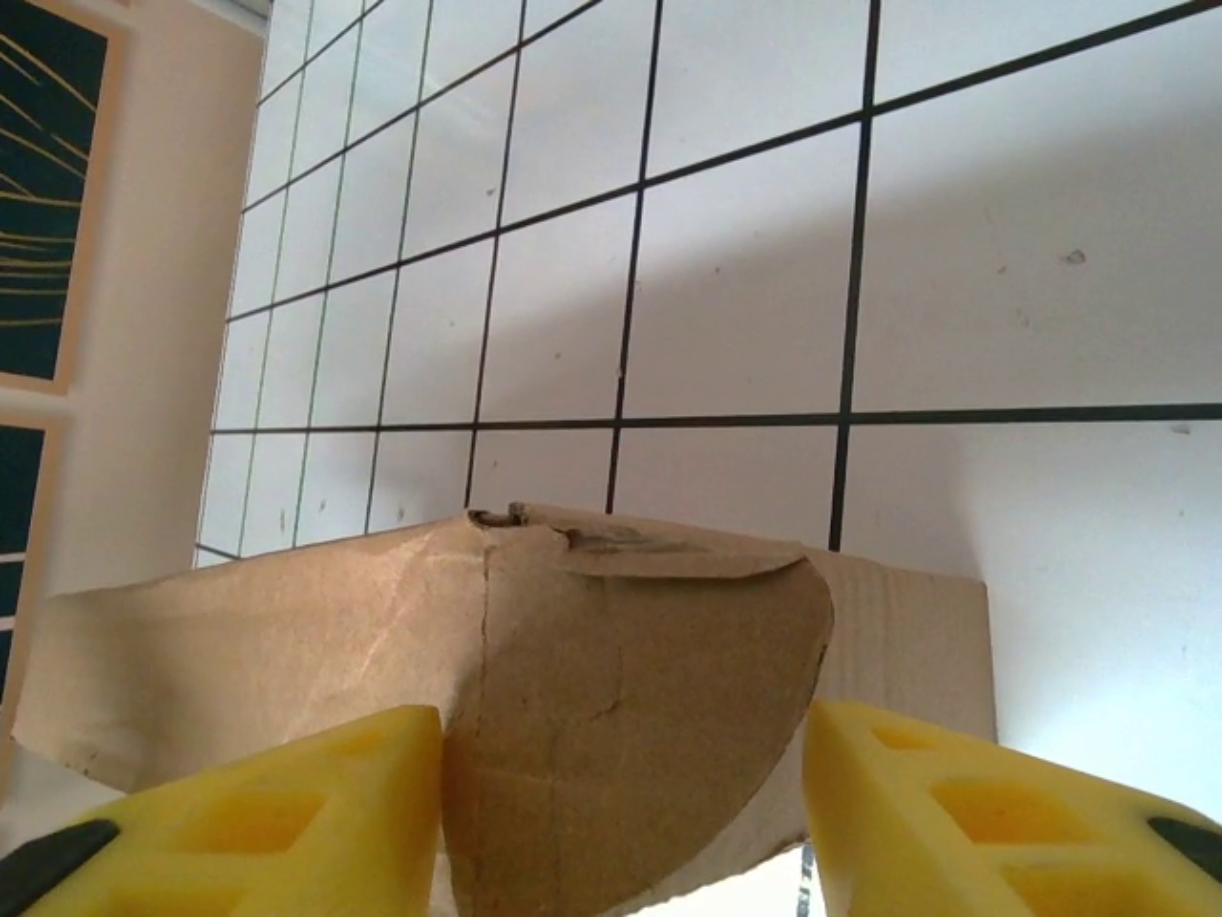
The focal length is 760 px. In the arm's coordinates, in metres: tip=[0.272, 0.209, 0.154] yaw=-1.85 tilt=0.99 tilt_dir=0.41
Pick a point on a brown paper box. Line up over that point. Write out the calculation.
Brown paper box: pixel (617, 667)
Spot straight below the gripper: (627, 744)
Offset right in the picture ≈ 0.011 m
Offset up in the picture ≈ 0.010 m
Picture right, in the arm's axes = (cos(yaw), sin(yaw)) = (cos(-1.85), sin(-1.85)) = (-0.276, -0.961)
Picture up, in the arm's axes = (-sin(yaw), cos(yaw)) = (0.961, -0.276)
Move = offset right × picture right + offset up × picture up = 0.011 × (-0.276, -0.961) + 0.010 × (0.961, -0.276) = (0.007, -0.013) m
New position = tip + move = (0.272, 0.209) + (0.007, -0.013) = (0.279, 0.196) m
Distance to move = √(0.007² + (-0.013)²) = 0.015 m
Lined up to begin with (within 0.02 m)? 0.015 < 0.02, so yes
